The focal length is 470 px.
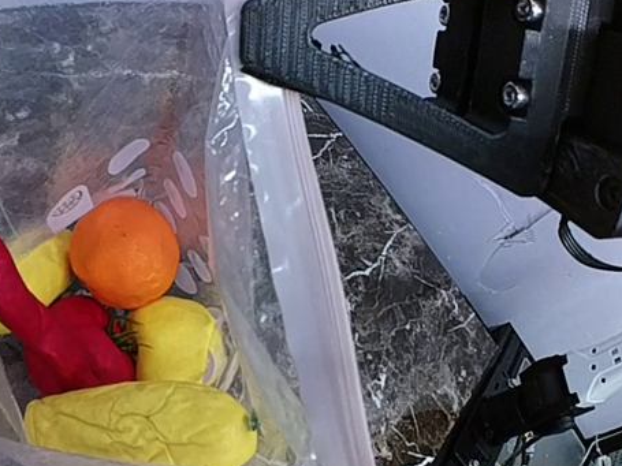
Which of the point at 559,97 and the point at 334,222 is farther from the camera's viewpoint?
the point at 334,222

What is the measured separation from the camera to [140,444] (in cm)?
18.3

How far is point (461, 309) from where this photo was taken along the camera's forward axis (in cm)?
65.7

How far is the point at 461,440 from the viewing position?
0.494 metres

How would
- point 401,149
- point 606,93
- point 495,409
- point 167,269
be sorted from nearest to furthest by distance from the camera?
point 606,93, point 167,269, point 495,409, point 401,149

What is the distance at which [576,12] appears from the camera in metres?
0.086

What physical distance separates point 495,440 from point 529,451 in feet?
0.258

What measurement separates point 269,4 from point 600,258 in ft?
2.281

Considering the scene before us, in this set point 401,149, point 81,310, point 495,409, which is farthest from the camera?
point 401,149

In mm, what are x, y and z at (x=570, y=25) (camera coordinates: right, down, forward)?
(57, -48, 87)

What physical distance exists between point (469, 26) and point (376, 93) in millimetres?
36

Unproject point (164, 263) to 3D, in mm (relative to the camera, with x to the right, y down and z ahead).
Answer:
(-93, 18, 288)

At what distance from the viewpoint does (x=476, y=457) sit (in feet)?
1.606

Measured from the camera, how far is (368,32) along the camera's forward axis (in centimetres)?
71.0

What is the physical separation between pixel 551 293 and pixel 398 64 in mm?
436

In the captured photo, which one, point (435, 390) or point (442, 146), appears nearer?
point (442, 146)

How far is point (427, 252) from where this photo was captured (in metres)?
0.682

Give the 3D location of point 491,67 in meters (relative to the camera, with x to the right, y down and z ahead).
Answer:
(0.043, -0.041, 0.104)

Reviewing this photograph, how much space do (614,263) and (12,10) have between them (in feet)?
2.910

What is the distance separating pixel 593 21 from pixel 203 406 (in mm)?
201

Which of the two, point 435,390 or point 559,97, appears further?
point 435,390

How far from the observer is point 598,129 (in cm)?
9.4

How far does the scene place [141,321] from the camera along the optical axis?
290 mm
